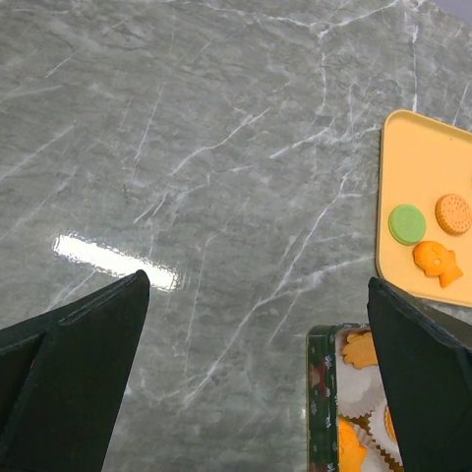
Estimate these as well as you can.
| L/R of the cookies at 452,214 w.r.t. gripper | right |
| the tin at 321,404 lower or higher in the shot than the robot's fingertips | lower |
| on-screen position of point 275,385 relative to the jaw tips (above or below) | below |
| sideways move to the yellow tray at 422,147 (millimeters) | right: 185 |
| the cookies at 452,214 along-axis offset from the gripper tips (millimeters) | 224 |
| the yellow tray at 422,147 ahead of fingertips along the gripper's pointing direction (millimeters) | 303 |
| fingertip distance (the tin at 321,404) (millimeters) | 219 |
